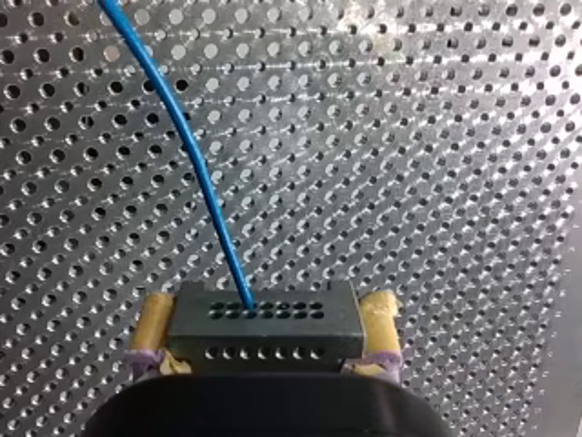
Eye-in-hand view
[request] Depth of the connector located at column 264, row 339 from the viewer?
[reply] around 0.113 m
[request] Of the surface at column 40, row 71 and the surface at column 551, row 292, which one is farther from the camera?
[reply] the surface at column 551, row 292
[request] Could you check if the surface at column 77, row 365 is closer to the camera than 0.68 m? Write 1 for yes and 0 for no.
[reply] 1
